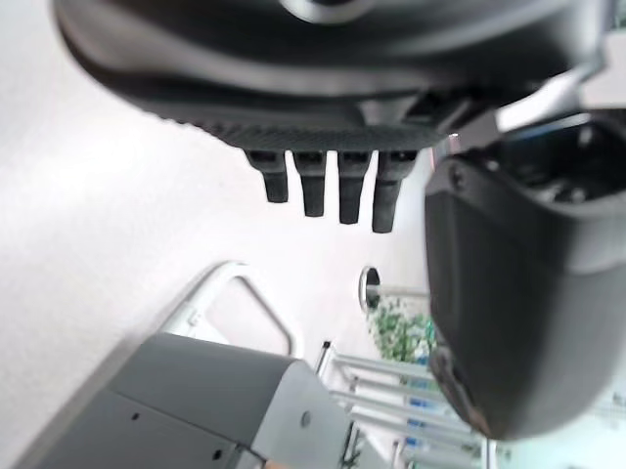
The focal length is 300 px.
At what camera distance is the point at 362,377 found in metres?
1.480

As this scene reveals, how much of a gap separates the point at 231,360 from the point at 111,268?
307mm

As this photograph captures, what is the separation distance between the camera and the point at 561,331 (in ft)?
0.193

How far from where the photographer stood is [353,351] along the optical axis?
5.027 ft

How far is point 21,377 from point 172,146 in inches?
20.12

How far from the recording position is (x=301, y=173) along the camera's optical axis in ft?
0.464

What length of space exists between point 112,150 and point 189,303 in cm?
36.4

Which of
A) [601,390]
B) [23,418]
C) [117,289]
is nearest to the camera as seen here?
[601,390]

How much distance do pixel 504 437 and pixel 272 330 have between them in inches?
37.92

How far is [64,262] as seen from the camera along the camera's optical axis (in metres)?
0.518

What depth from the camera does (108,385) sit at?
1.823 ft

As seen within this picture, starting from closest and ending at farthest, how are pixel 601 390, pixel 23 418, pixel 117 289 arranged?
pixel 601 390
pixel 23 418
pixel 117 289

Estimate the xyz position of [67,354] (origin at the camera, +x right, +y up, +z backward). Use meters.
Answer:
(-0.456, -0.195, -0.521)

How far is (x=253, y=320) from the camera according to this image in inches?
35.78

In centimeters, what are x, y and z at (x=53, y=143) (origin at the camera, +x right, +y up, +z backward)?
(-46.7, 17.0, -50.6)

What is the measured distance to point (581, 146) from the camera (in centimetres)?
5.5

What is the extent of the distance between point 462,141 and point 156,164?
73.8 centimetres

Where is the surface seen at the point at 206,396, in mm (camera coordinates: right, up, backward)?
(-187, -236, -461)

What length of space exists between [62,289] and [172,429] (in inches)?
12.33

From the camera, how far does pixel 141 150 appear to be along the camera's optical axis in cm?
63.2

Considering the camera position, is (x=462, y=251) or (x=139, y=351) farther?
(x=139, y=351)

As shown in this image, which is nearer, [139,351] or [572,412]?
[572,412]
